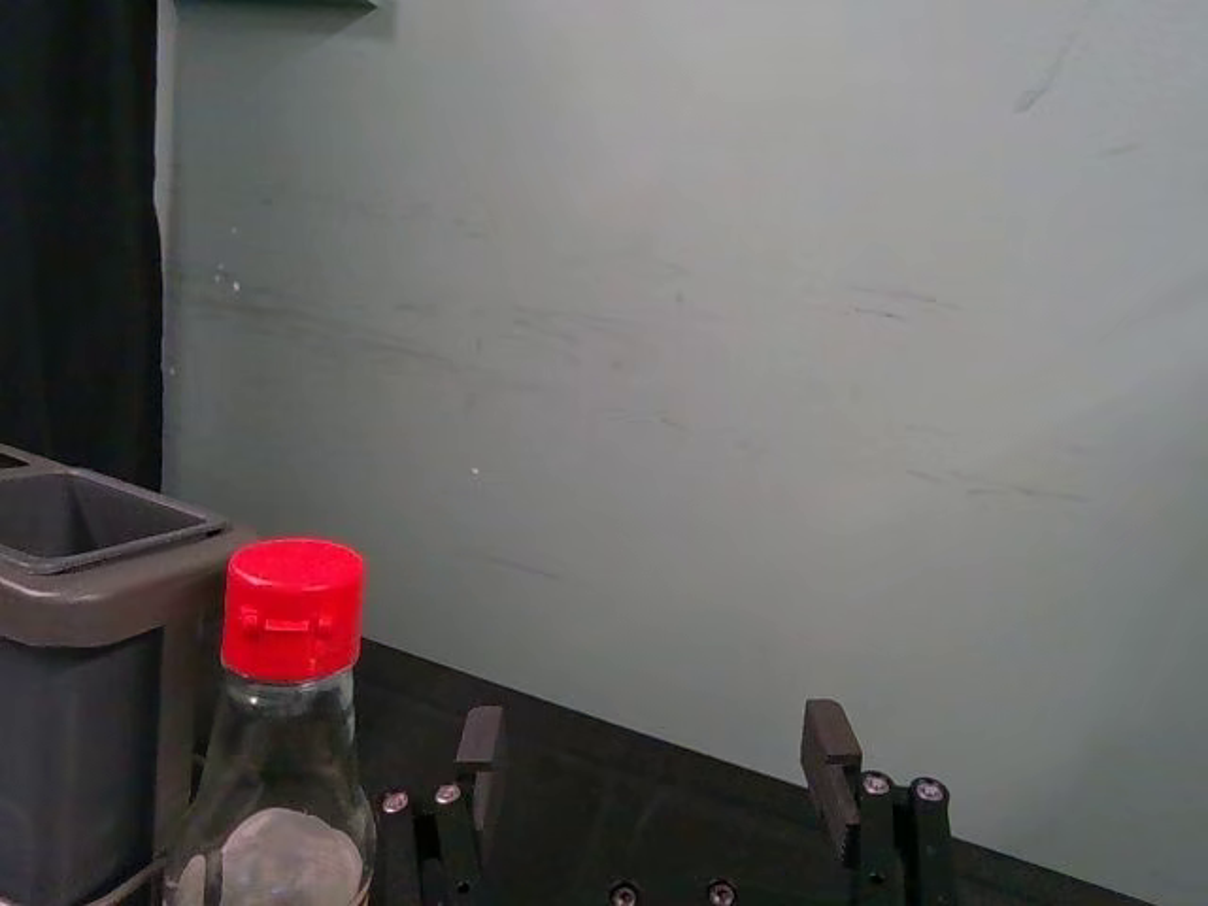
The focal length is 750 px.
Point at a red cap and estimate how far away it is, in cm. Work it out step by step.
Pixel: (291, 631)
Edge pixels: (225, 606), (358, 614)
Span in pixels = √((358 − 225)² + (614 − 606)²) = 133 px
Actual span ≈ 2.7 cm
Distance from the camera = focal length × actual span / span in pixels = 750 × 2.7 / 133 = 15.2 cm
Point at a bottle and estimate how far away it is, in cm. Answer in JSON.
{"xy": [278, 822], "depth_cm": 16.0}
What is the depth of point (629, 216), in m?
0.673
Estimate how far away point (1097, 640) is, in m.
0.610
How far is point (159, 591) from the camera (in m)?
0.167
